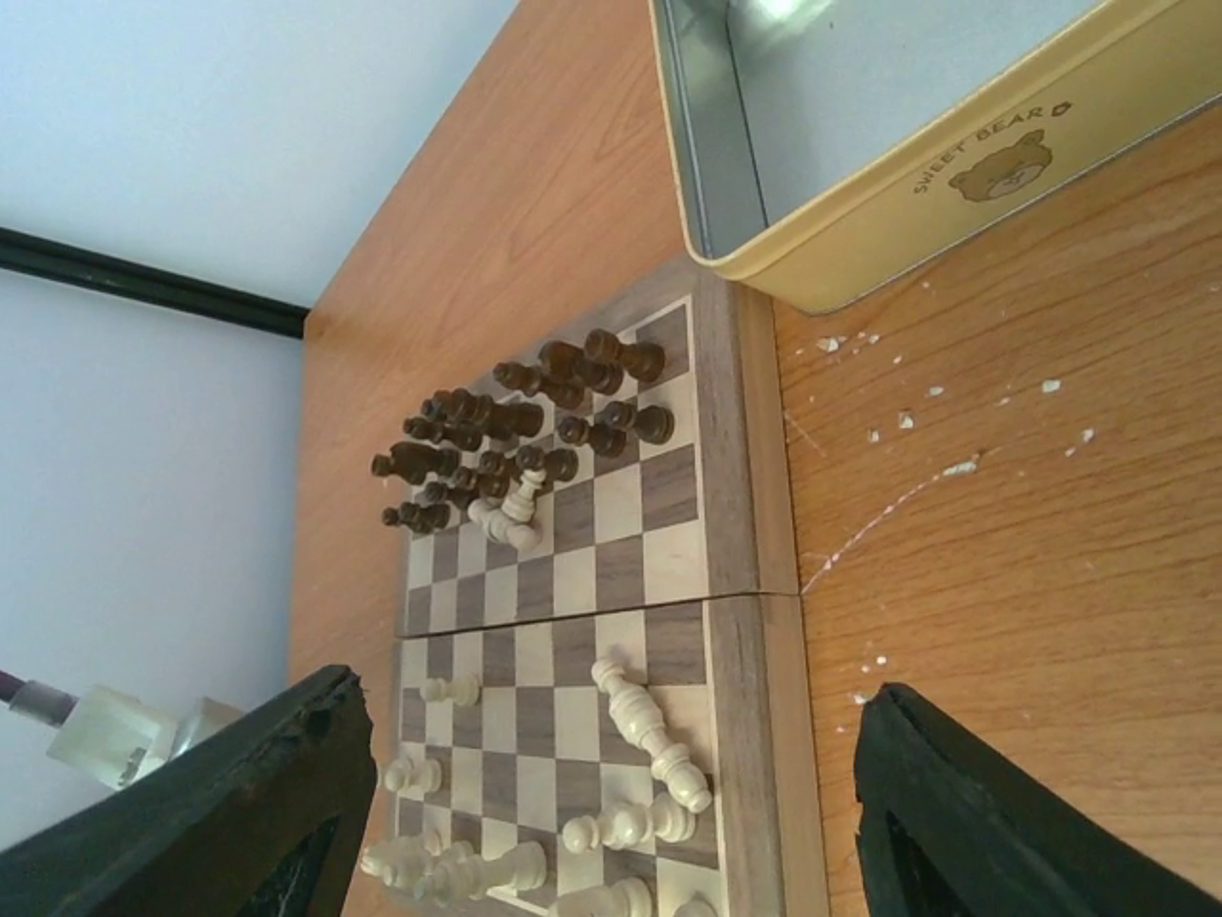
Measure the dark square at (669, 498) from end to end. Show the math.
True span ≈ 2.8 cm
Opposite edges: (666, 453), (671, 523)
Apparent span = √((671 − 666)² + (523 − 453)²) = 70 px
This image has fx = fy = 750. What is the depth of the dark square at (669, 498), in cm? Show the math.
Distance = focal length × true span / apparent span = 750 × 2.8 / 70 = 30.0 cm
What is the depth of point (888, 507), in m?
0.245
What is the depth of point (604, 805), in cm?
29.0
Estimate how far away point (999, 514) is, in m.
0.217
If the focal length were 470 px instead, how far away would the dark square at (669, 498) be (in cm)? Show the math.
Distance = focal length × true span / apparent span = 470 × 2.8 / 70 = 18.8 cm
